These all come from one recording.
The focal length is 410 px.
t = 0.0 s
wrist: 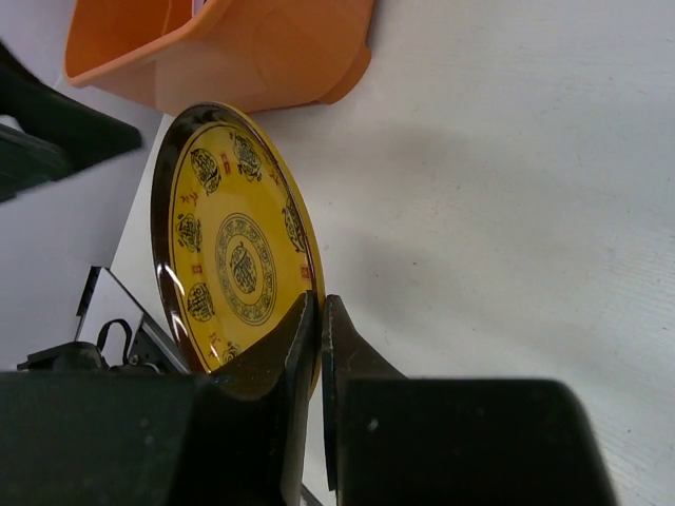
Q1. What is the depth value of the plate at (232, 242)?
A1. 19.9 centimetres

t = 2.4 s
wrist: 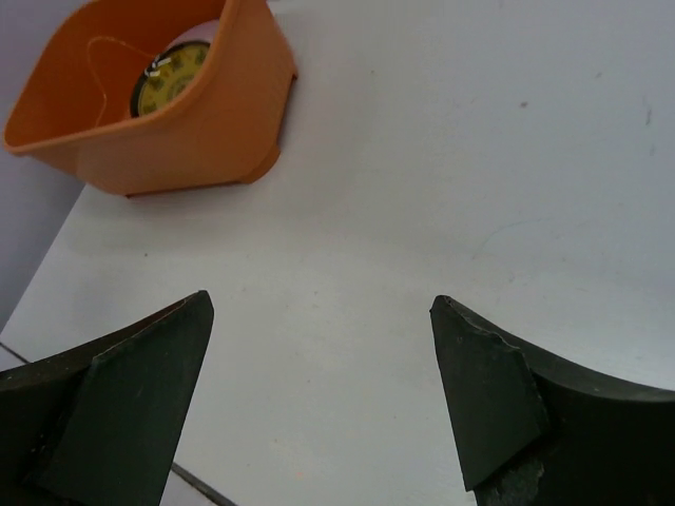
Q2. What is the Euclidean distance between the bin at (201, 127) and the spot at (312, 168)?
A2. 14.3 centimetres

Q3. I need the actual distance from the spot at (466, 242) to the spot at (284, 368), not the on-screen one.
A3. 22.7 centimetres

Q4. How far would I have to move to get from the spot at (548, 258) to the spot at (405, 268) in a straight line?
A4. 13.2 centimetres

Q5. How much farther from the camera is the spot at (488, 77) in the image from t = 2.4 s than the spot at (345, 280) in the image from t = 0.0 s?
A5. 8.7 centimetres

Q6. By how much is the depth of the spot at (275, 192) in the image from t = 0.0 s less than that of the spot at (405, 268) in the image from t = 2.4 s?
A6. 25.8 centimetres

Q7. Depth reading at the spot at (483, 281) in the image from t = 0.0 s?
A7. 30.1 centimetres

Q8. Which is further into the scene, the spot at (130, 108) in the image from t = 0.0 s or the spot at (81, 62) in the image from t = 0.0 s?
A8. the spot at (130, 108) in the image from t = 0.0 s

